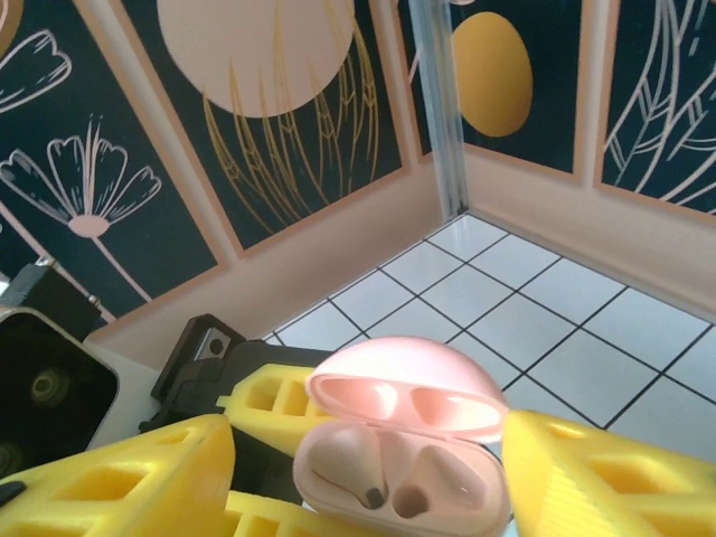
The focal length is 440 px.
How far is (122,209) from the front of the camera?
0.561 m

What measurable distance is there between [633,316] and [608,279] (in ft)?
0.237

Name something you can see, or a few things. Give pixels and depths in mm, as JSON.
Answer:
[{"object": "pale pink charging case", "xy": [408, 476], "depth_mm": 94}]

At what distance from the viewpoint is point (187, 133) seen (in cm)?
56.5

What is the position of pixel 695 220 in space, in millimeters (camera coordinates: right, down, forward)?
(386, -60, 500)

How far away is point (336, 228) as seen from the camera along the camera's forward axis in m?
0.748

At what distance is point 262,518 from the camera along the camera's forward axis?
0.107 meters

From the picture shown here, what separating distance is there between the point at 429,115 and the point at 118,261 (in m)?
0.531

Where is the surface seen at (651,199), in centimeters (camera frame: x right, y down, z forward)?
(35.7, -8.9, 53.2)

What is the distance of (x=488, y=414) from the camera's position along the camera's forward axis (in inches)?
3.71

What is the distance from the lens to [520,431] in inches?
3.27

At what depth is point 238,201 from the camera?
0.639m

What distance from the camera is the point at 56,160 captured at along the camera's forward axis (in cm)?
50.2

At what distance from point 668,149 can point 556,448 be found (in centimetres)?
54.5

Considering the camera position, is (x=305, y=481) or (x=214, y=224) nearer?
(x=305, y=481)

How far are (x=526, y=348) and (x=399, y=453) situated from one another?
490 millimetres

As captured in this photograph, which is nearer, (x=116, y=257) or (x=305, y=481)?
(x=305, y=481)

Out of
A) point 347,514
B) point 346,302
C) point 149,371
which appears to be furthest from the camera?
point 346,302
